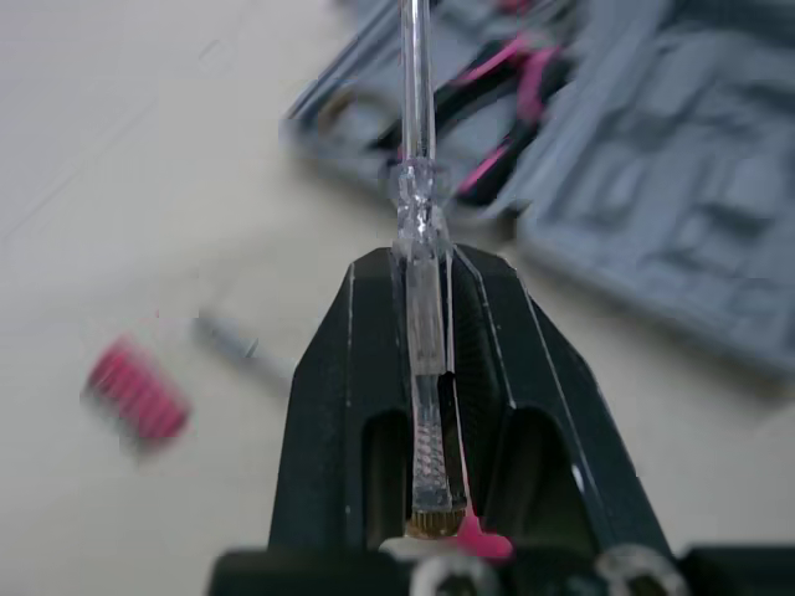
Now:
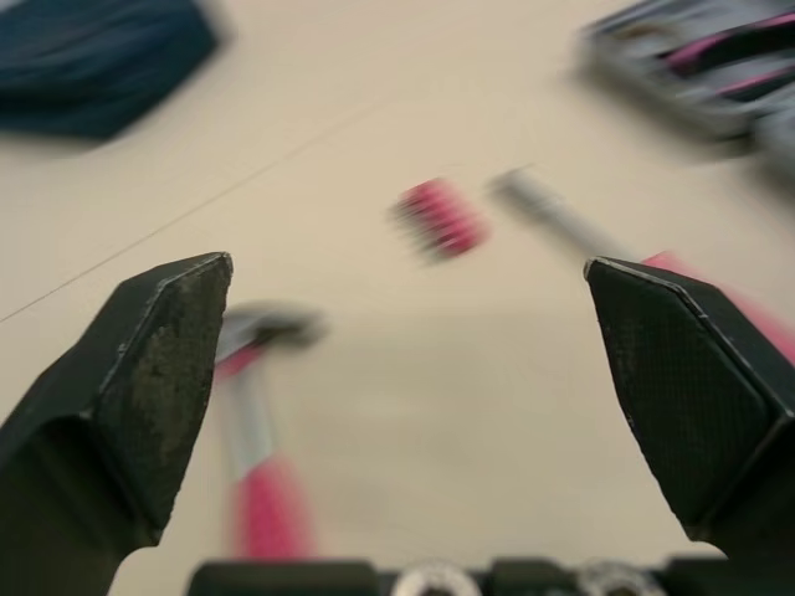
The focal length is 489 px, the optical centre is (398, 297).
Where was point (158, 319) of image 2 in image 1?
on the gripper
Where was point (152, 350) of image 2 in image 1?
on the gripper
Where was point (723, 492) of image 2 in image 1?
on the gripper
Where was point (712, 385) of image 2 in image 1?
on the gripper
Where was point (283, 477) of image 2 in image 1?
out of view
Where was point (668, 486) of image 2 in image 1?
on the gripper
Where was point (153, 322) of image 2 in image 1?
on the gripper
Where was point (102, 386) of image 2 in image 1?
on the gripper
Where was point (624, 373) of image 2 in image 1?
on the gripper
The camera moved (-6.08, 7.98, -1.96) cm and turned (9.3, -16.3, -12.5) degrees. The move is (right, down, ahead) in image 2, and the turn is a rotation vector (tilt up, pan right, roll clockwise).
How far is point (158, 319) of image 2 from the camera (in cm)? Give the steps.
Match in image 1: it moves with the camera, so can't triangulate
Estimated depth ≈ 6.7 cm
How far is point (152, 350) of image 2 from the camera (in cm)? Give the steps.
Match in image 1: it moves with the camera, so can't triangulate
Estimated depth ≈ 6.5 cm
